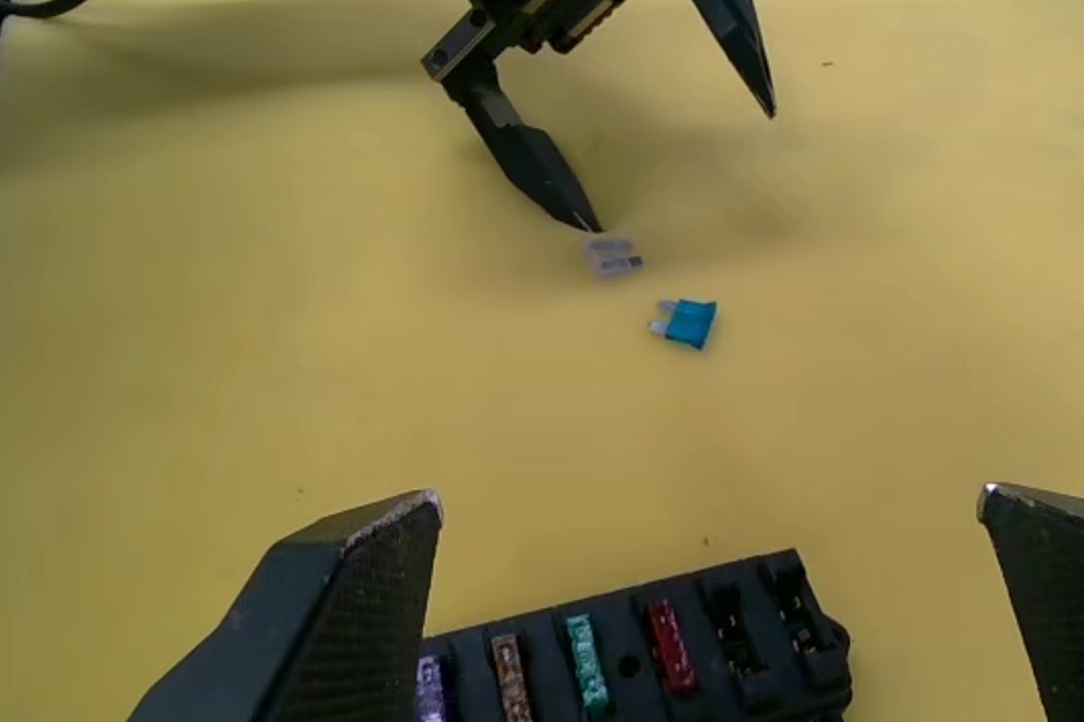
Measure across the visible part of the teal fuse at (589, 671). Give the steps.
Actual size ≈ 2.0 cm
Edges: (575, 617), (600, 714)
Size in the image = sqrt((600 - 575)^2 + (714 - 617)^2) = 100 px
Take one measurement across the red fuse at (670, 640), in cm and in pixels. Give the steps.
Actual size ≈ 2.0 cm
Edges: (662, 600), (683, 694)
Size in the image = sqrt((683 - 662)^2 + (694 - 600)^2) = 96 px
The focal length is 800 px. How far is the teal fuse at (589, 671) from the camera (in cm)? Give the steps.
Depth = focal length * actual size / size in the image = 800 * 2.0 / 100 = 16.0 cm
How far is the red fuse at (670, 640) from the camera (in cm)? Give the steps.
Depth = focal length * actual size / size in the image = 800 * 2.0 / 96 = 16.7 cm
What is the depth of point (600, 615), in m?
0.170
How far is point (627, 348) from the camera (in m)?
0.241
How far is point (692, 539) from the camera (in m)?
0.206
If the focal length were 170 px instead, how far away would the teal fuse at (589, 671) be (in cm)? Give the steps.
Depth = focal length * actual size / size in the image = 170 * 2.0 / 100 = 3.4 cm
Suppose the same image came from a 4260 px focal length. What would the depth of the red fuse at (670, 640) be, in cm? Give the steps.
Depth = focal length * actual size / size in the image = 4260 * 2.0 / 96 = 88.8 cm
